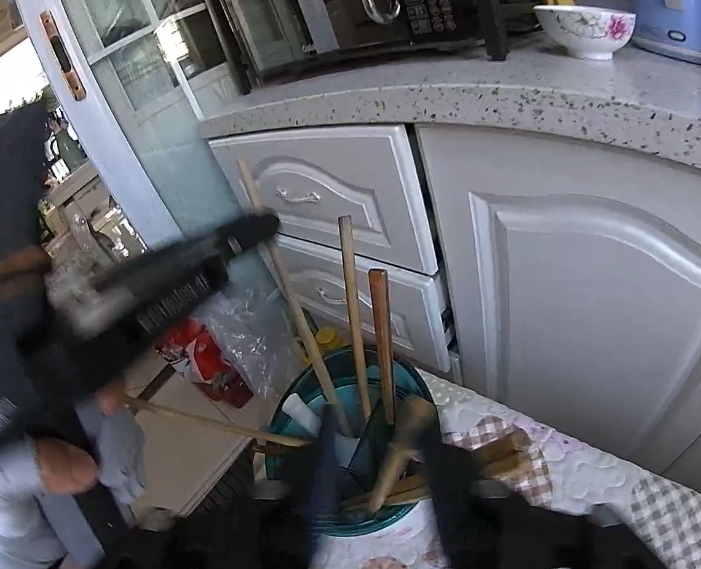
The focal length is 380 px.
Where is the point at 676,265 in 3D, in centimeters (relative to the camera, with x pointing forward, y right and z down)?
(26.2, 30.7, -2.8)

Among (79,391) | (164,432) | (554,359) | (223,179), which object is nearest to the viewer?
(79,391)

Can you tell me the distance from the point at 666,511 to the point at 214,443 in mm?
1127

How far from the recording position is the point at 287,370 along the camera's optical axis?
0.714 meters

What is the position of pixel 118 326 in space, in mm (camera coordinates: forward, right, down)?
(97, -69, 11)

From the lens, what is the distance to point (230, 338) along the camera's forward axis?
691mm

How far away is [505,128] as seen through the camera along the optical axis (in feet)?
1.015

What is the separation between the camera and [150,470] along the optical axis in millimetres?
1016

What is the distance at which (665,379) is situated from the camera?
0.340 metres

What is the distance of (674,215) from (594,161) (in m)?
0.088

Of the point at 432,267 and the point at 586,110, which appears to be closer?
the point at 586,110

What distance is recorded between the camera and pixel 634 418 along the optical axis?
0.419 m

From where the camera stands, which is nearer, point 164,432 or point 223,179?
point 223,179

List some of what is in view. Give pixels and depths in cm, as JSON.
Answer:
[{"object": "teal holder", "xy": [392, 514], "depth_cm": 19.2}, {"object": "patchwork quilted cloth", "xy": [583, 494], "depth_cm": 24.0}]

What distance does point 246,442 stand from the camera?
99.8 cm

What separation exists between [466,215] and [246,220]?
30.7 cm

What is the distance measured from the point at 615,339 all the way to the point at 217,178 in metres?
0.779

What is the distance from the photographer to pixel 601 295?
1.160ft
